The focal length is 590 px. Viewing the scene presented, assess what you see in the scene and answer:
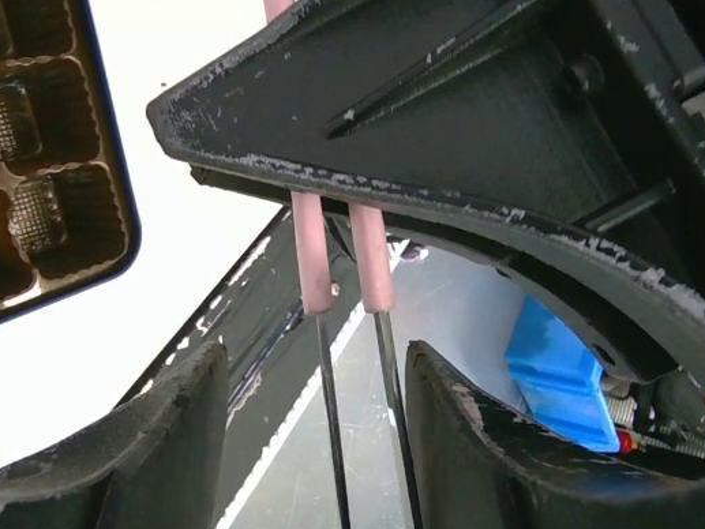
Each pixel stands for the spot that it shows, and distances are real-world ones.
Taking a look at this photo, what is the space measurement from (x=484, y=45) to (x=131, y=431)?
3.42 inches

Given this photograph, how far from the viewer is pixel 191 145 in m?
0.113

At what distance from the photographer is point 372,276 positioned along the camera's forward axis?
11.8cm

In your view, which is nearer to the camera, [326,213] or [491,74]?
[491,74]

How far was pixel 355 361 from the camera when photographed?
49.5cm

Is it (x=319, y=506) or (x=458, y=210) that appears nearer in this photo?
(x=458, y=210)

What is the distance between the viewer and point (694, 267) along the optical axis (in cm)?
10.1

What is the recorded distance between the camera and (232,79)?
0.373 feet

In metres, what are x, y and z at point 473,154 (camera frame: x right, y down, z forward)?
(0.022, -0.020, 0.108)

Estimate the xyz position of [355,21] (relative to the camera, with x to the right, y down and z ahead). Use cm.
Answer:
(0.0, -4.6, 11.3)

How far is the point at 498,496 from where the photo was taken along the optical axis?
6.7cm

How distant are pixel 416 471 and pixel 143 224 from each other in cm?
25.0

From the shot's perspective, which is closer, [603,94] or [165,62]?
[603,94]

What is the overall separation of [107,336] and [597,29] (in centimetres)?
28.4

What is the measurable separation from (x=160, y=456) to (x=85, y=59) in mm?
207

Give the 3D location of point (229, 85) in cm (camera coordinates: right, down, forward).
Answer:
(-2.4, -3.5, 11.4)

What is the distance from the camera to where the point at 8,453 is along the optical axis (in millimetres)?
273

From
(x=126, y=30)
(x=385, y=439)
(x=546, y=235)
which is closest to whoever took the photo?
(x=546, y=235)

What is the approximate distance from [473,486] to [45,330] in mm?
265

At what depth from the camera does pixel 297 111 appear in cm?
11.2

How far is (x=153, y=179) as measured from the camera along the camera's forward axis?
0.324 meters

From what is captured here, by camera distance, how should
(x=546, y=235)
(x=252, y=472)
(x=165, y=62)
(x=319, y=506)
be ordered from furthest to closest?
(x=319, y=506), (x=252, y=472), (x=165, y=62), (x=546, y=235)

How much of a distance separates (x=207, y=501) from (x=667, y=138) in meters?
0.102
